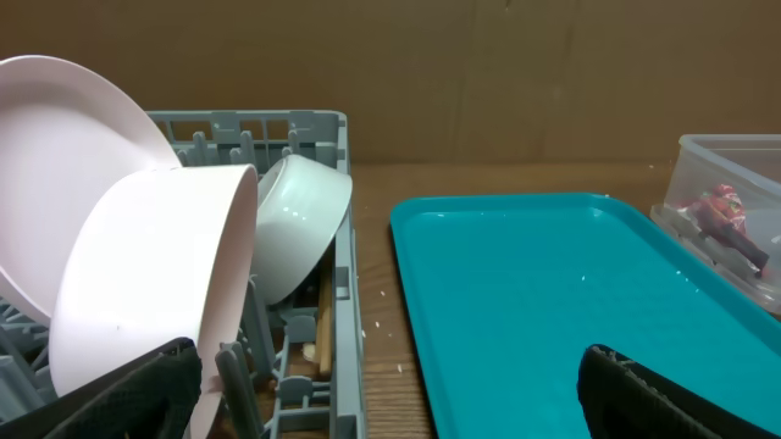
Operator: If I'm looking through this camera, how far away is the white bowl at <153, 290>? A rough figure will do.
Robot: 14 centimeters.
Operator: Is the white bowl at <153, 290> on the left or right of the gripper as seen in the photo?
Robot: Left.
